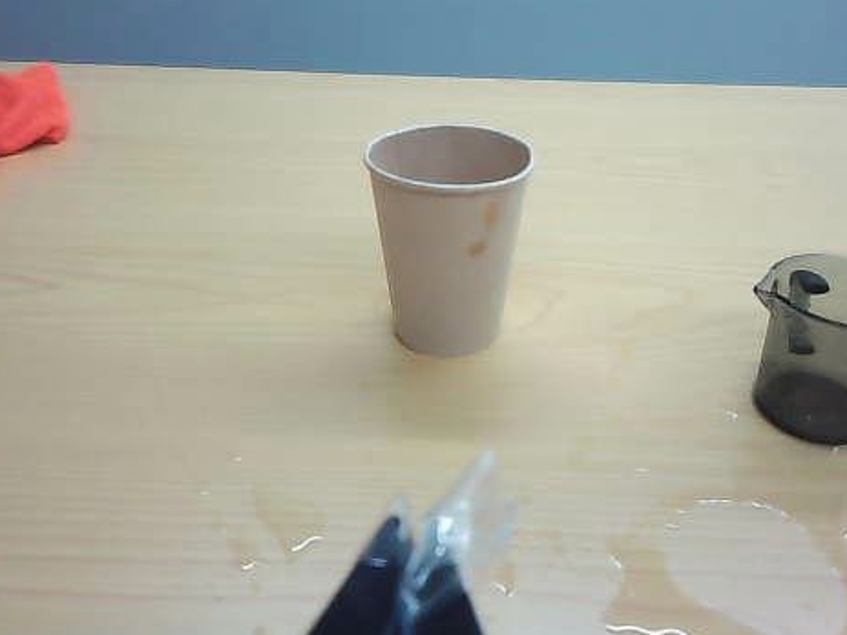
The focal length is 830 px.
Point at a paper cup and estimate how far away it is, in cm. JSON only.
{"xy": [448, 261], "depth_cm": 36.2}
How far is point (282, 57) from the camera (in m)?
0.779
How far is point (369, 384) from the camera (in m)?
0.372
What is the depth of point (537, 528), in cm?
30.2
